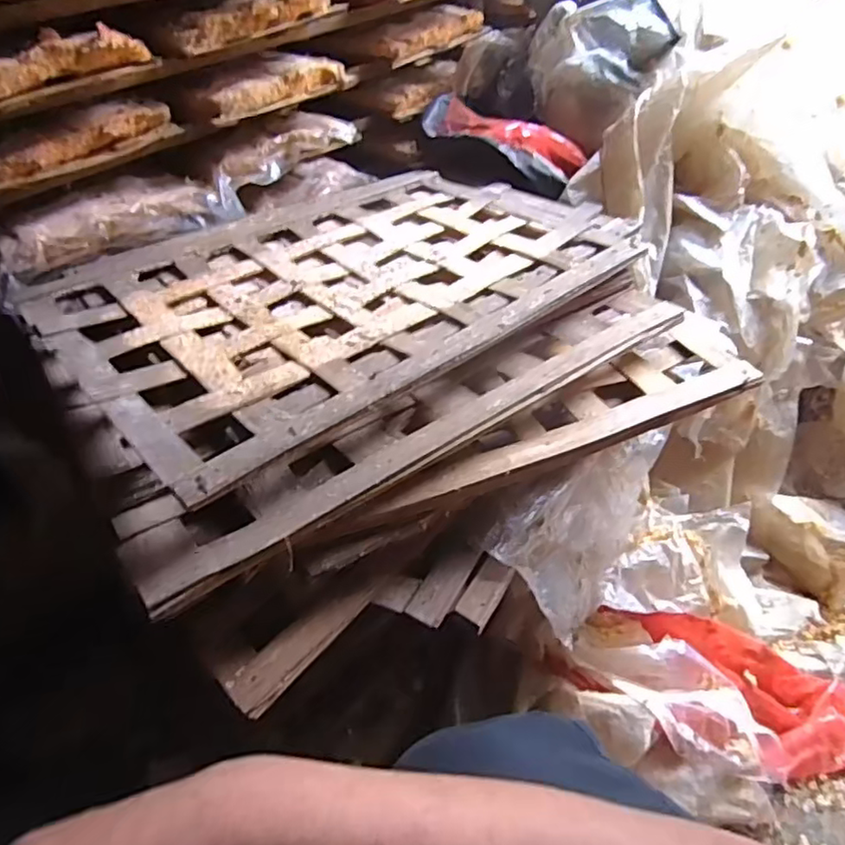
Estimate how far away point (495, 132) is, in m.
0.86
